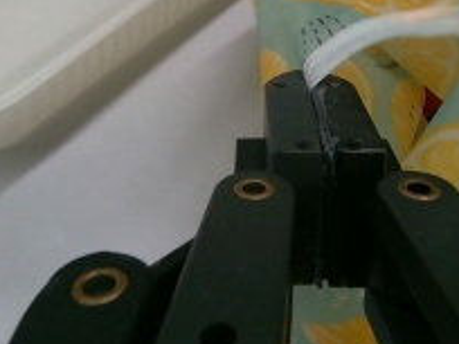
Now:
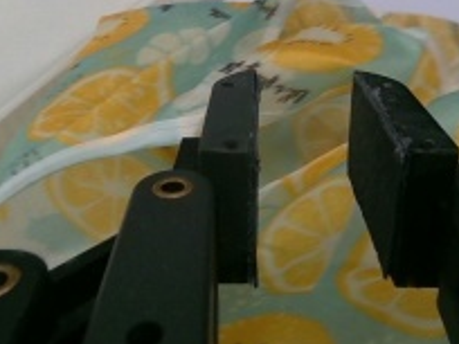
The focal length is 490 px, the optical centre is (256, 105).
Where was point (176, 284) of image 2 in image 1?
on the gripper
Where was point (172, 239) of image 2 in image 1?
on the gripper
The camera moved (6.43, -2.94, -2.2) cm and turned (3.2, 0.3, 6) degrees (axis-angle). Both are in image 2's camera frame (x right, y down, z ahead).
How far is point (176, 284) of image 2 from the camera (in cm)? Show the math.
Same point in image 1: it moves with the camera, so can't triangulate
Estimated depth ≈ 5.5 cm
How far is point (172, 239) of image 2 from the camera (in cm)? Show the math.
Same point in image 1: it moves with the camera, so can't triangulate
Estimated depth ≈ 6.2 cm
